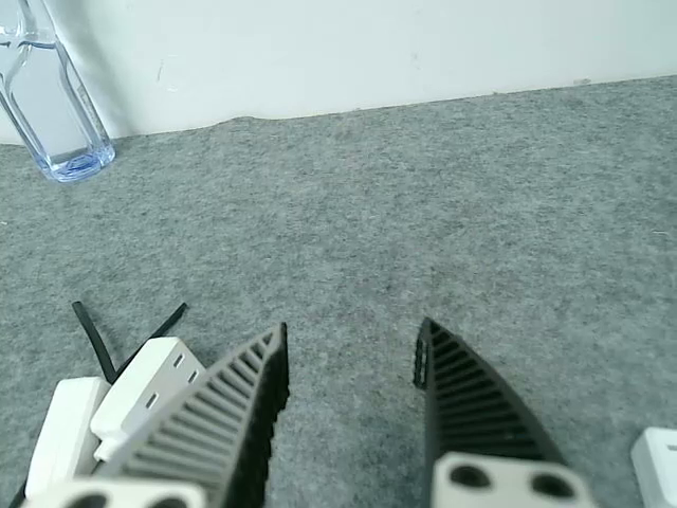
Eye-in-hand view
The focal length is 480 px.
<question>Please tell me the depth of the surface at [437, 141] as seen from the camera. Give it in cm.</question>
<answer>38.1 centimetres.</answer>
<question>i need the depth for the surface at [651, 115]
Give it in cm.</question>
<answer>37.6 centimetres.</answer>
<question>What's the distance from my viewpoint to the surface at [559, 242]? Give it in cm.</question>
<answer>28.2 centimetres.</answer>
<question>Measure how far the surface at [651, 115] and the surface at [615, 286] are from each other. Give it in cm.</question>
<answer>20.2 centimetres.</answer>
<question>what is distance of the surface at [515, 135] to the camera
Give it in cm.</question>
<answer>37.4 centimetres.</answer>
